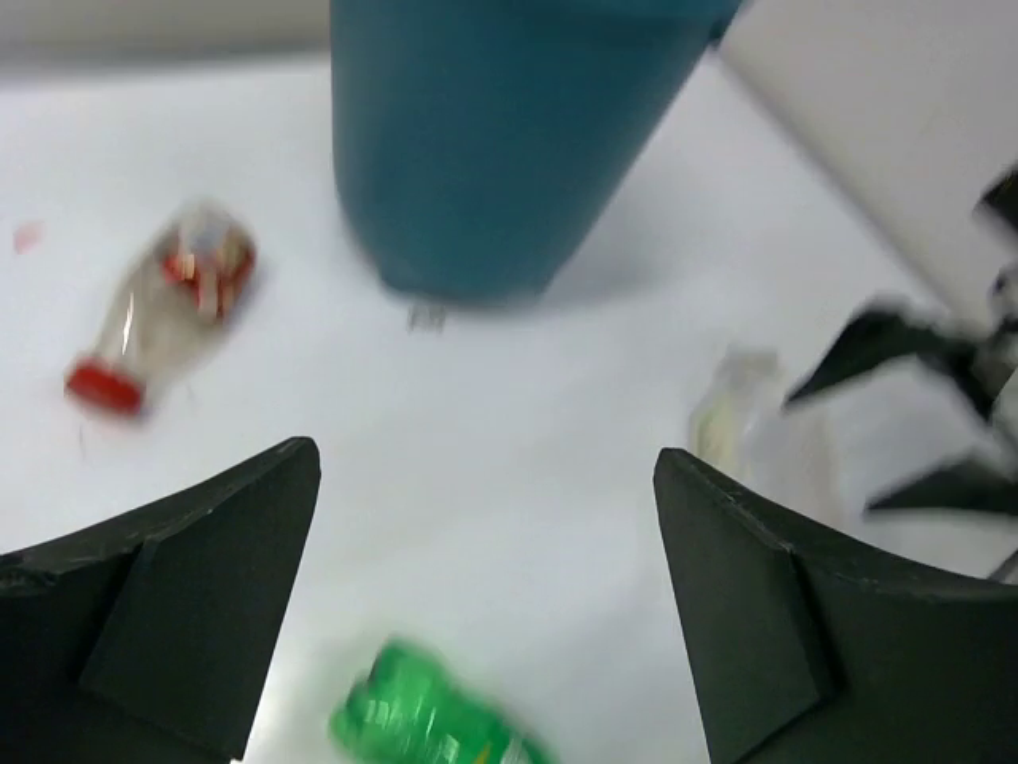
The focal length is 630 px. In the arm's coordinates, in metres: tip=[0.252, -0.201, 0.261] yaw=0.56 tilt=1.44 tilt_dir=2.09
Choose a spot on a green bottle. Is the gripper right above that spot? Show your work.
Green bottle: pixel (404, 715)
Where the gripper would land: (366, 640)
Error right in the image ~ 0.018 m
Error up in the image ~ -0.042 m
Image right, in the arm's axes = (cos(yaw), sin(yaw)) = (cos(0.56), sin(0.56)) = (0.847, 0.531)
Image up, in the arm's axes = (-sin(yaw), cos(yaw)) = (-0.531, 0.847)
Move = error right * image right + error up * image up = 0.018 * (0.847, 0.531) + (-0.042) * (-0.531, 0.847) = (0.038, -0.026) m
Goal = tip + move = (0.252, -0.201) + (0.038, -0.026) = (0.290, -0.227) m
Distance to move = sqrt(0.038**2 + (-0.026)**2) = 0.046 m
Lined up (within 0.02 m)? 0.046 >= 0.02, so no
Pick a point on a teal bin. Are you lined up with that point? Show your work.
Teal bin: pixel (493, 120)
Where the gripper would land: (366, 640)
Error right in the image ~ 0.016 m
Error up in the image ~ 0.225 m
Image right, in the arm's axes = (cos(yaw), sin(yaw)) = (cos(0.56), sin(0.56)) = (0.847, 0.531)
Image up, in the arm's axes = (-sin(yaw), cos(yaw)) = (-0.531, 0.847)
Move = error right * image right + error up * image up = 0.016 * (0.847, 0.531) + 0.225 * (-0.531, 0.847) = (-0.106, 0.199) m
Goal = tip + move = (0.252, -0.201) + (-0.106, 0.199) = (0.146, -0.002) m
Distance to move = sqrt((-0.106)**2 + 0.199**2) = 0.225 m
Lined up (within 0.02 m)? 0.225 >= 0.02, so no
